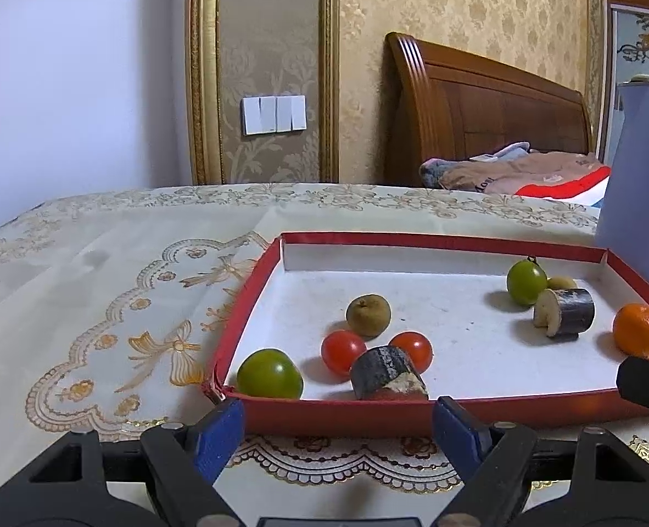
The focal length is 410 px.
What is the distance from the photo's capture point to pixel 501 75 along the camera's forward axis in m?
1.475

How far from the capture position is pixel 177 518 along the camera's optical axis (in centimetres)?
5.9

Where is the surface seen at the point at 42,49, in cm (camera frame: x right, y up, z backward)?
(-60.8, 48.3, -64.4)

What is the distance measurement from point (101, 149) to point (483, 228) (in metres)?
0.812

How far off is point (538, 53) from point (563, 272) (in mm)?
1992

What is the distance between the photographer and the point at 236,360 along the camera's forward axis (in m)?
0.221

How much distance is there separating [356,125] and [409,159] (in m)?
0.193

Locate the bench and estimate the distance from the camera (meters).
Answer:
[69,292], 0.333 meters

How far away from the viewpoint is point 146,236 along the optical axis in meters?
0.456

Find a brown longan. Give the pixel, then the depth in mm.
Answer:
(368, 315), 260 mm

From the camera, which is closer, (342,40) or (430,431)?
(430,431)

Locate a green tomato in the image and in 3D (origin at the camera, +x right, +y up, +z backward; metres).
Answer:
(269, 374), at (-0.027, -0.053, -0.193)

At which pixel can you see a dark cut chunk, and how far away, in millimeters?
(387, 374), 186 millimeters

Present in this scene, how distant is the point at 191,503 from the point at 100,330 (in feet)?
0.862

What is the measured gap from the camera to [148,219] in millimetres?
515

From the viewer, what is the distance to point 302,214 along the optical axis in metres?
0.506

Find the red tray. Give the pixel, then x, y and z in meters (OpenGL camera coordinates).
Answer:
[245, 314], at (-0.050, -0.031, -0.253)

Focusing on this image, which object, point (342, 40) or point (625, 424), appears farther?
point (342, 40)

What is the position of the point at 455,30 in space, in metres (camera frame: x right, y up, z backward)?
(0.484, 0.903, -1.333)

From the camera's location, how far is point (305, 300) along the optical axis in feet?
1.034

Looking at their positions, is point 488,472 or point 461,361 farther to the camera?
point 461,361

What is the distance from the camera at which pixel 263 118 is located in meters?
0.951
